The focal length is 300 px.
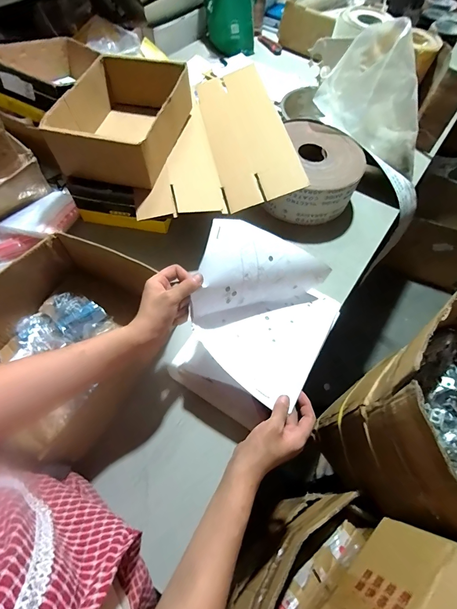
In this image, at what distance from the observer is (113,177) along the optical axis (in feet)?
2.019

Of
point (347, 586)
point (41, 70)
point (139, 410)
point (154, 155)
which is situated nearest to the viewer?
point (347, 586)

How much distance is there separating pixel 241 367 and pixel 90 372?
22.8 centimetres

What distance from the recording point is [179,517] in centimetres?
55.3

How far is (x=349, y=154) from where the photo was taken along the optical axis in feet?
2.340

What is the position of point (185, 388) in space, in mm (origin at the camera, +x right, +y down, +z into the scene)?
(-79, 154, 545)

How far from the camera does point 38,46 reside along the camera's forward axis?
763 mm

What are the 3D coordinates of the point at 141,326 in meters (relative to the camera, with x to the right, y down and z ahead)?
(-0.121, 0.031, 0.413)

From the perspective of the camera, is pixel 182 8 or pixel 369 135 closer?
pixel 369 135

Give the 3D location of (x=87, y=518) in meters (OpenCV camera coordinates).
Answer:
(-0.143, 0.217, 0.301)

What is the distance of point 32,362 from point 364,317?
2.029 m

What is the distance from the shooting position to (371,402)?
50.8cm

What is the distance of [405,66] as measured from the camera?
0.702m

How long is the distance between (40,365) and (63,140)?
449mm

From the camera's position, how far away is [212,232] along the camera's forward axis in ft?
1.581

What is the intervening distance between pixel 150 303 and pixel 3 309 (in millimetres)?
321

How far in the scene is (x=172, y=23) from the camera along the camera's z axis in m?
1.078

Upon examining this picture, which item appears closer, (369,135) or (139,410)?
(139,410)

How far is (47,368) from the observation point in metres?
0.367

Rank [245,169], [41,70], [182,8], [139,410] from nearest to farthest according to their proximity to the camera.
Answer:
[139,410]
[245,169]
[41,70]
[182,8]

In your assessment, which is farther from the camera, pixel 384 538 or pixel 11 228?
pixel 11 228

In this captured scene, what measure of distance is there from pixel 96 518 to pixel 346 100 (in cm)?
94.4

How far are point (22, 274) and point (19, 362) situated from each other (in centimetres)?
25.4
